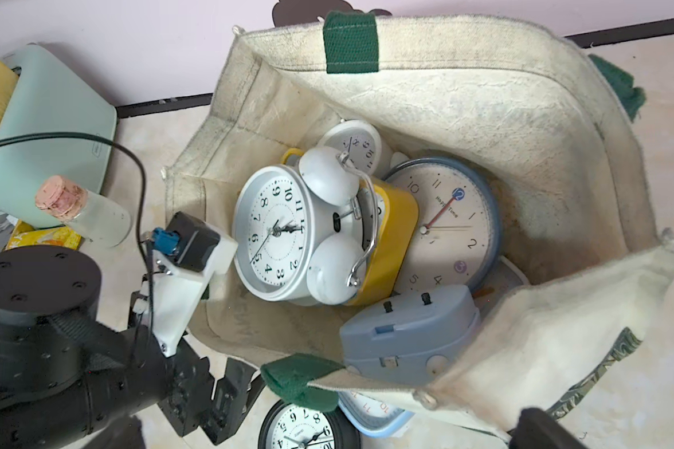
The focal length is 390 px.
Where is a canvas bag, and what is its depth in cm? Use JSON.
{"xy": [475, 87], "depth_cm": 26.1}
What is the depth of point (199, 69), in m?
0.64
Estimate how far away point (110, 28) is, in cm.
59.0
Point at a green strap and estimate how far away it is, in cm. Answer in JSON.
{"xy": [349, 32], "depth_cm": 27.7}
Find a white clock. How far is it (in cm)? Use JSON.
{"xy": [352, 137], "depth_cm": 34.8}
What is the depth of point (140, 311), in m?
0.30
